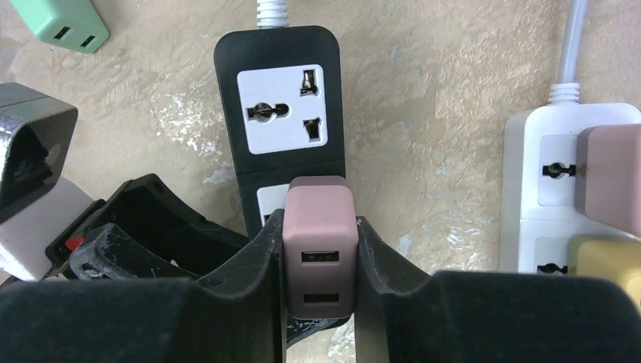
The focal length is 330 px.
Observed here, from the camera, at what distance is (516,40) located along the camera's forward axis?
17.9cm

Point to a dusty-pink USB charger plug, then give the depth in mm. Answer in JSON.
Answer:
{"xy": [320, 227], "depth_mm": 107}

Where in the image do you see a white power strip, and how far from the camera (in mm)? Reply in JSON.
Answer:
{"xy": [540, 137], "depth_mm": 154}

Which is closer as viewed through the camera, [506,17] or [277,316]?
[277,316]

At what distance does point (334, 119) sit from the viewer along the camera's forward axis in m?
0.134

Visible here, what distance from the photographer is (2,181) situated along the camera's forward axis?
0.105 meters

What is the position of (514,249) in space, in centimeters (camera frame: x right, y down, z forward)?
(9.7, 3.3, 16.9)

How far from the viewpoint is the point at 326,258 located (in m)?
0.109

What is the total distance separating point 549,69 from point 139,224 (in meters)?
0.236

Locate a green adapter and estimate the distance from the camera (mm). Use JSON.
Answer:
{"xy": [60, 23], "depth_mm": 200}

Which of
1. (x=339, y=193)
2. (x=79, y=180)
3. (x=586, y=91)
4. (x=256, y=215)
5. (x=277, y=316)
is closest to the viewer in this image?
(x=277, y=316)

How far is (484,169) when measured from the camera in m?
0.190

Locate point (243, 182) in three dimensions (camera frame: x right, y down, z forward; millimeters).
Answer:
(-36, -2, 142)

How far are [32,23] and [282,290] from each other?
23.5cm

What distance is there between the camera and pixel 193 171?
231 mm

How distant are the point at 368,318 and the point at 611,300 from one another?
51mm

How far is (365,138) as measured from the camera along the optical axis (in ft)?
0.665

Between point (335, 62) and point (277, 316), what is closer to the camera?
point (277, 316)

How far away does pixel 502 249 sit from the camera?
0.189 meters

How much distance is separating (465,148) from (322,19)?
4.57 inches

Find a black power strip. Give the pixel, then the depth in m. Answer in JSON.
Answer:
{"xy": [280, 98], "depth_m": 0.129}
